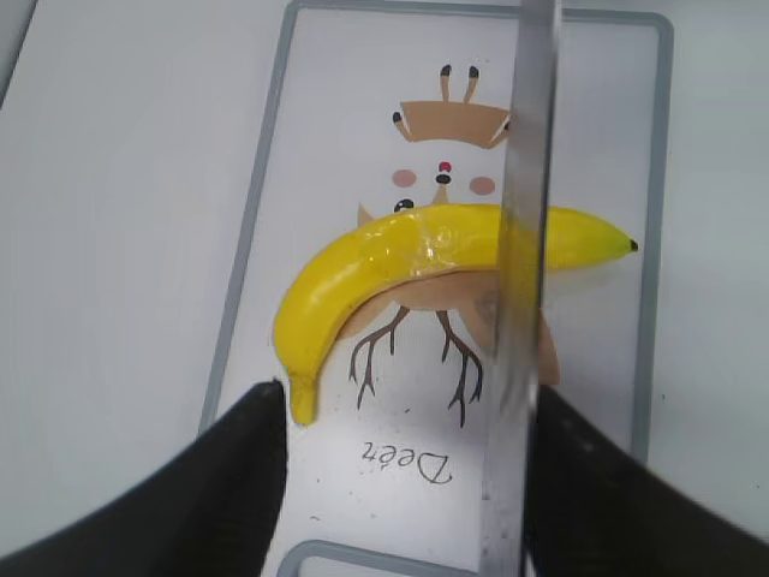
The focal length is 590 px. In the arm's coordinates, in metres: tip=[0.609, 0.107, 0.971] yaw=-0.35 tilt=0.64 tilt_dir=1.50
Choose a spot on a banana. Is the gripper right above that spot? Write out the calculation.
Banana: pixel (436, 239)
Where the gripper would land: (467, 427)
Error right in the image ~ -0.010 m
Error up in the image ~ 0.088 m
Image right, in the arm's axes = (cos(yaw), sin(yaw)) = (cos(-0.35), sin(-0.35)) = (0.939, -0.343)
Image up, in the arm's axes = (-sin(yaw), cos(yaw)) = (0.343, 0.939)
Move = error right * image right + error up * image up = -0.010 * (0.939, -0.343) + 0.088 * (0.343, 0.939) = (0.021, 0.086) m
Goal = tip + move = (0.609, 0.107) + (0.021, 0.086) = (0.630, 0.193) m
Length of the move = sqrt(0.021**2 + 0.086**2) = 0.089 m
Lined up (within 0.02 m)? 0.089 >= 0.02, so no
